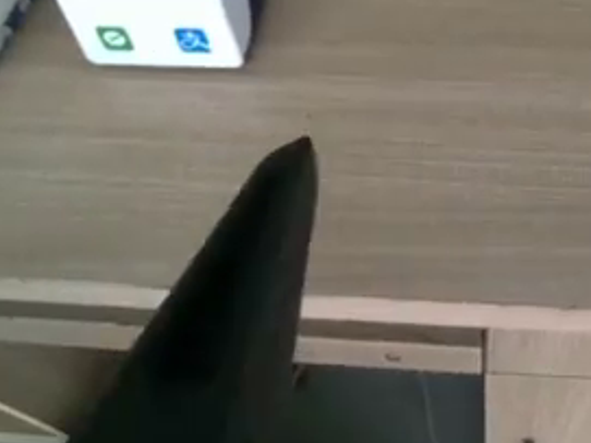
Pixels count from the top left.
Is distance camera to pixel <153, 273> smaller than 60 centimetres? yep
